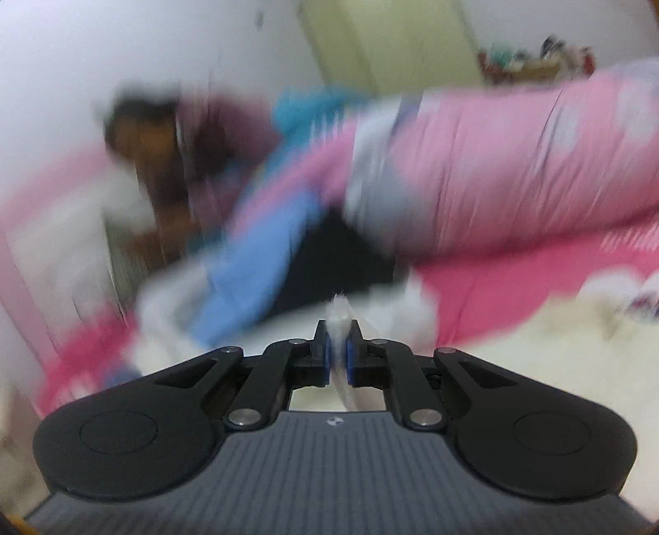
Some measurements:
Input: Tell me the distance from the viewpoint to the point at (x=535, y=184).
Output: Maybe 354 millimetres.
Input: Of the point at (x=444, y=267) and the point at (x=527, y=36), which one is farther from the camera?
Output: The point at (x=527, y=36).
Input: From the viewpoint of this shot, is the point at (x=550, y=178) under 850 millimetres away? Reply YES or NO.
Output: YES
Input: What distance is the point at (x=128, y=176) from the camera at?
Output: Looks like 935 millimetres.
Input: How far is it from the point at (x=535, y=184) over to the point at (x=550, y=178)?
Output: My estimate is 26 millimetres.
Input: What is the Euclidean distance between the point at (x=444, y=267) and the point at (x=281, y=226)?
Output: Around 252 millimetres.
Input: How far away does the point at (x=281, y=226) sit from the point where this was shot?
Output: Looks like 429 millimetres.
